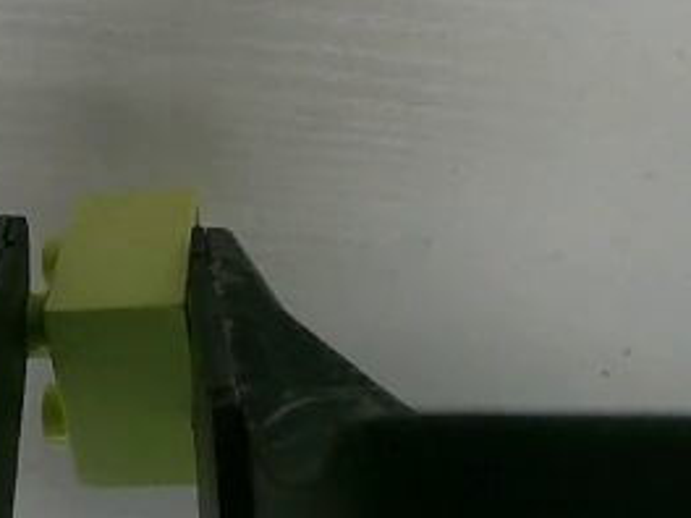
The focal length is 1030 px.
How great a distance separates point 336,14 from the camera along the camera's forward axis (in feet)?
0.554

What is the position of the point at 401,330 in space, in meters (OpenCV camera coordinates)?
(0.010, 0.013, 0.201)

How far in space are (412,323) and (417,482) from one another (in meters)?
0.163

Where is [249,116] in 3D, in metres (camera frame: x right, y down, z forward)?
(-0.016, -0.024, 0.175)

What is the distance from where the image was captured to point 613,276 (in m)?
0.201

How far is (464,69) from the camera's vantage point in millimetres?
177

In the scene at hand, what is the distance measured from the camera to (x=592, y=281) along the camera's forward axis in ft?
0.660

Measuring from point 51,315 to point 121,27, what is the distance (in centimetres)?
5.6

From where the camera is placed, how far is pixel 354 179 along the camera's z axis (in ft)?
0.603

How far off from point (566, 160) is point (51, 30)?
0.092 metres

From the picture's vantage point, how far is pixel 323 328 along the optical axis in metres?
0.198

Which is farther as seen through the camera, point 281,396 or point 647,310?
point 647,310

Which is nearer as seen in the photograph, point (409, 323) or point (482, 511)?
point (482, 511)

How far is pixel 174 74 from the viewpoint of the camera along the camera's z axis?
170 millimetres

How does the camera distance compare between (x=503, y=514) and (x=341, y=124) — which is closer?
(x=503, y=514)

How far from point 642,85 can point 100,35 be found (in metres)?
0.092

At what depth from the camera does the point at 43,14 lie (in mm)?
161

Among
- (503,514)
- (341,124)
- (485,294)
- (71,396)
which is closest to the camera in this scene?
(503,514)

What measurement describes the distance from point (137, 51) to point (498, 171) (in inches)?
2.62

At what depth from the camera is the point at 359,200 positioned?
0.611 feet

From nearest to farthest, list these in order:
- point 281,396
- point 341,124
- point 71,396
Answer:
point 281,396
point 71,396
point 341,124

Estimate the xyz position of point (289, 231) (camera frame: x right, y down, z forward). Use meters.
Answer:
(-0.010, -0.005, 0.187)
